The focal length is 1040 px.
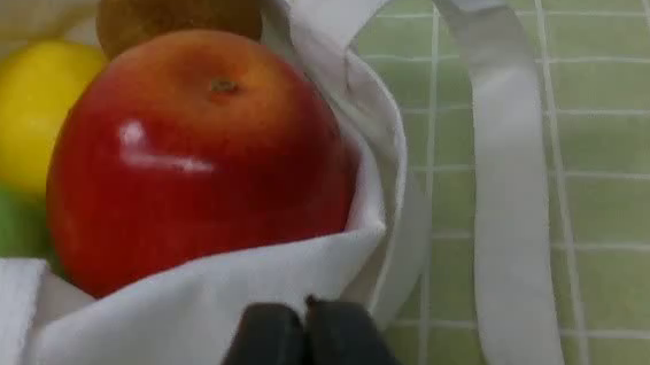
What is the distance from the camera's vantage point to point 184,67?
253 millimetres

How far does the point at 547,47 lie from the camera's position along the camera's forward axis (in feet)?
1.549

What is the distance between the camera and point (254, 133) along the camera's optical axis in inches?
9.56

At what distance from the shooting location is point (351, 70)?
291mm

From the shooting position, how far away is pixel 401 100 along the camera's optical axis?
17.49 inches

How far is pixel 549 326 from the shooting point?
327mm

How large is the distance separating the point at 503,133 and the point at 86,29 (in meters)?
0.150

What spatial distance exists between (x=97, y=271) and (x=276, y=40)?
105mm

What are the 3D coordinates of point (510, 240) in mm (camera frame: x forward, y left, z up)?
(350, -61, -19)

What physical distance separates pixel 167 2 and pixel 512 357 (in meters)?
0.146

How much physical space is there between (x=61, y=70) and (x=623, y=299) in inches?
7.60

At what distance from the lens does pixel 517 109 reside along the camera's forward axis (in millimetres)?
369

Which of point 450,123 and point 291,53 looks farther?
point 450,123

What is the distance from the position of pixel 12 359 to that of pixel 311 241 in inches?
2.69

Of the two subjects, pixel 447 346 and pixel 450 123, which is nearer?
pixel 447 346

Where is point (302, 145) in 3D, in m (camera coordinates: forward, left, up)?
(0.249, 0.005, 0.009)

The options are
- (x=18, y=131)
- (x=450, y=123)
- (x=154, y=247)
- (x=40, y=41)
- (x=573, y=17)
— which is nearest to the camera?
(x=154, y=247)

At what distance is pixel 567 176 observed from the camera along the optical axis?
1.296 feet

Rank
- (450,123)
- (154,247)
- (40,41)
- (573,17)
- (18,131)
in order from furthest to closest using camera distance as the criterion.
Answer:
(573,17) → (450,123) → (40,41) → (18,131) → (154,247)

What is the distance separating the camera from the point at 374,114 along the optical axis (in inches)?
11.33

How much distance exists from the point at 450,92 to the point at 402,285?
184 mm

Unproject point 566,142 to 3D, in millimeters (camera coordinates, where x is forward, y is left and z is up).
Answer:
(412, -94, 16)

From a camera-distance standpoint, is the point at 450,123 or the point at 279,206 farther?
the point at 450,123
